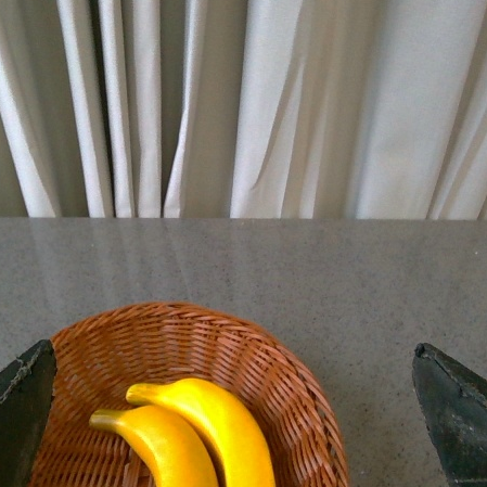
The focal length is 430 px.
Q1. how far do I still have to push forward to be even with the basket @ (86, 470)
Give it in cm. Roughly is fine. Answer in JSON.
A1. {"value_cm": 12}

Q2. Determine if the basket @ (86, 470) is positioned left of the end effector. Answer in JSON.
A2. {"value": true}

